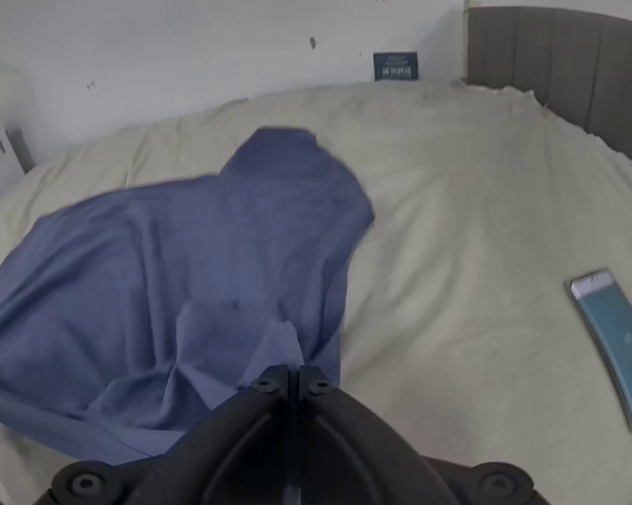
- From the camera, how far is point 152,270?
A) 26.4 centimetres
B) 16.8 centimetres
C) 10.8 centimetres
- A)
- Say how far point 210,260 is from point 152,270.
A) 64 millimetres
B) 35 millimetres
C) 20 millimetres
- A)
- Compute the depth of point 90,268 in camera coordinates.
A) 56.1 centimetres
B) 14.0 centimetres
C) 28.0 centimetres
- C)
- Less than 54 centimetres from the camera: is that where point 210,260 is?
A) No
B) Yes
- B)
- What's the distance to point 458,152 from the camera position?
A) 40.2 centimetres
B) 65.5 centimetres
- A)
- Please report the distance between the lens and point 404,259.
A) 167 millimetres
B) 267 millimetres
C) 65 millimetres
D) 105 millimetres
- B)
